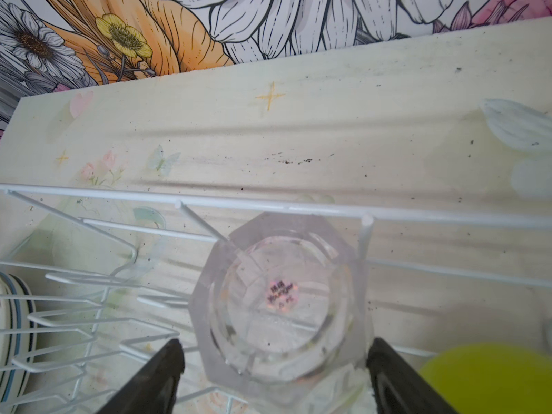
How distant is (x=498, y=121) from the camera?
18.6cm

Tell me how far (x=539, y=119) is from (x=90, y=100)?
53.5 centimetres

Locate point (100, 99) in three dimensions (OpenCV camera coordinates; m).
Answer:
(-0.271, -0.154, 0.365)

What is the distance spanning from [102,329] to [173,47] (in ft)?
1.084

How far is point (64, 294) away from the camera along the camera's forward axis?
263 millimetres

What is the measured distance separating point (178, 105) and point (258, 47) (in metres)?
0.122

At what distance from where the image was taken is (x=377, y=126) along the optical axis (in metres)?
0.214

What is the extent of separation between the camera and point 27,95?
1.579 ft

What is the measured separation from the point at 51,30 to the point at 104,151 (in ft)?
0.563

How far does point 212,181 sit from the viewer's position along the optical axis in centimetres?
25.1

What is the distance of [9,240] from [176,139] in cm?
28.8

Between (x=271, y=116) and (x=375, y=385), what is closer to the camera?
(x=375, y=385)

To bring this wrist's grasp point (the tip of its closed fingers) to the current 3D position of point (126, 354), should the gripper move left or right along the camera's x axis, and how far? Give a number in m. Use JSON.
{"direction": "left", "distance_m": 0.141}

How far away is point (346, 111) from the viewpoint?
22.9 centimetres

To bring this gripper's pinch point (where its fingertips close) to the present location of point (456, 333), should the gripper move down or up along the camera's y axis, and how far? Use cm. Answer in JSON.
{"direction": "down", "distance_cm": 2.3}

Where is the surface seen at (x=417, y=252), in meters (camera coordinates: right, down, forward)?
(0.106, 0.032, 0.173)

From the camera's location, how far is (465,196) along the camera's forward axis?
175mm

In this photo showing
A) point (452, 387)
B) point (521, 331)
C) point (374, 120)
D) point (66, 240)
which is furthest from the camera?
point (66, 240)

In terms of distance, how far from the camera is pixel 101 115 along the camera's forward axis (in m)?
0.352

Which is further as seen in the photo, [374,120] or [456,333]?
[374,120]

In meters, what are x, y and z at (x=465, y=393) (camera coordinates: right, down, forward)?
(0.084, 0.077, 0.099)

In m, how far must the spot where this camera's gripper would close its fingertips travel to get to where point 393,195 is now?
0.153

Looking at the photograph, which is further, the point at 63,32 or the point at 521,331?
the point at 63,32

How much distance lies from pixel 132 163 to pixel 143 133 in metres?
0.041

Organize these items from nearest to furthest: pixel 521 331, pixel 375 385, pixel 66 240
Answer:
pixel 375 385 < pixel 521 331 < pixel 66 240

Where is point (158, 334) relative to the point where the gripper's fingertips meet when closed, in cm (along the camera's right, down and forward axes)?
(-11.0, 5.7, 12.1)

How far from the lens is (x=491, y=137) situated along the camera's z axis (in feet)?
0.601
